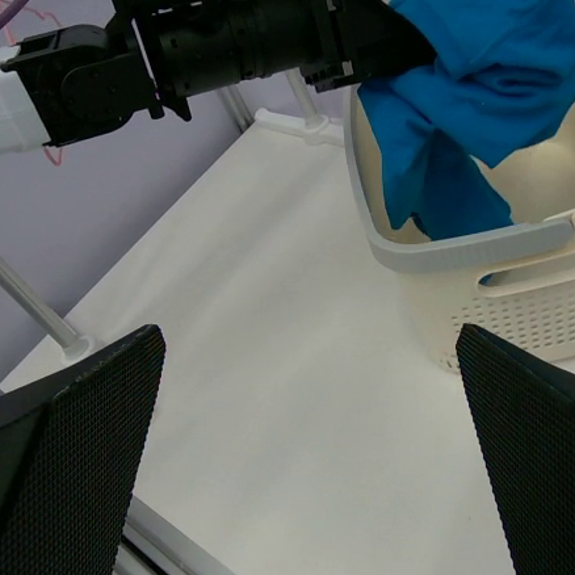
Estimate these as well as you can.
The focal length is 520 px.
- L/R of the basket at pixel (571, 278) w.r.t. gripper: right
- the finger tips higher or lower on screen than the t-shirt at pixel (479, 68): lower
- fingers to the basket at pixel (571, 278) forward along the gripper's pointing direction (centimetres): 15.9
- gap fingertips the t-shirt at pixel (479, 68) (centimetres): 26.7
